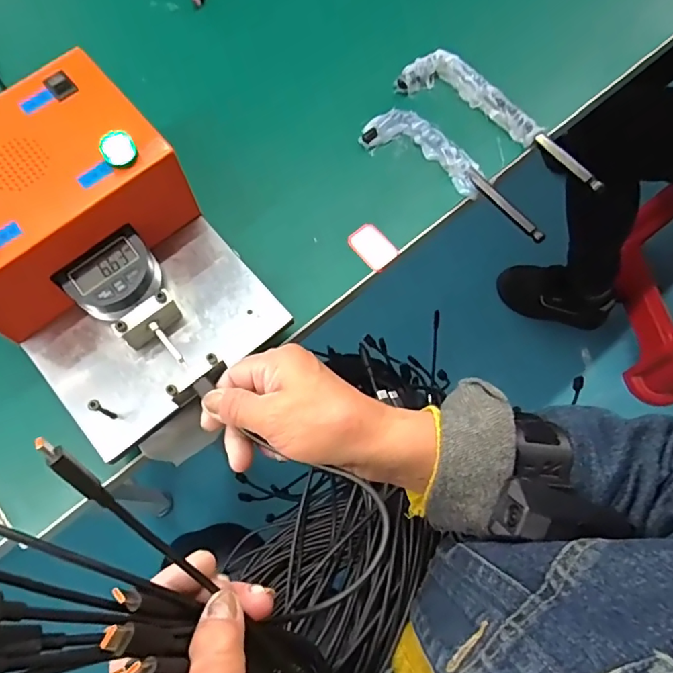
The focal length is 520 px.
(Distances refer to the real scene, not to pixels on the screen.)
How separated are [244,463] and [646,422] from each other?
0.762ft

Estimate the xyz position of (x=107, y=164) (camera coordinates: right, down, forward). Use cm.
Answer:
(-13.3, -9.9, 30.7)

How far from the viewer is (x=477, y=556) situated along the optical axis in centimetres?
26.7

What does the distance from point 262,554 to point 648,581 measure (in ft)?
1.238

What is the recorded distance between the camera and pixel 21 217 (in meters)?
0.298

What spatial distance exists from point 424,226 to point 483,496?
0.212 meters

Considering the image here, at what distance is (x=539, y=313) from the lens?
1.175 meters

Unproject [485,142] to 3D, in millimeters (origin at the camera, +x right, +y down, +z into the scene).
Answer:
(119, -154, 429)

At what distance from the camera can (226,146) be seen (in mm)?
426

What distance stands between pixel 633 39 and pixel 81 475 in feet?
2.110

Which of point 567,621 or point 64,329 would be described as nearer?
point 567,621

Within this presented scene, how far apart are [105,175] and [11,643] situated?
24.5 cm

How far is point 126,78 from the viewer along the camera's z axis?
438 millimetres

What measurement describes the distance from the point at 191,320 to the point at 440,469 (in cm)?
18.8

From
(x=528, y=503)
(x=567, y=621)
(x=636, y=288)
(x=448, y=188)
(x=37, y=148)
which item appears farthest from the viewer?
(x=636, y=288)

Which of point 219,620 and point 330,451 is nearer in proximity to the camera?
point 219,620

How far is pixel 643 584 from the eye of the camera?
18.8 cm

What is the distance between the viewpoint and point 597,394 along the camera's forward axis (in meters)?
1.333

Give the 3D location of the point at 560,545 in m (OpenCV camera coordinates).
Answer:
(0.099, 0.093, 0.223)

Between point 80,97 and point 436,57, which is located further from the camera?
point 436,57

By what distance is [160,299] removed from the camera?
0.322 meters

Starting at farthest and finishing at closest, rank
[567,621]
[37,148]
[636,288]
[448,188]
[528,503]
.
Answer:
[636,288]
[448,188]
[37,148]
[528,503]
[567,621]

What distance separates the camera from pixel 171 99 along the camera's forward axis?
42.9 cm
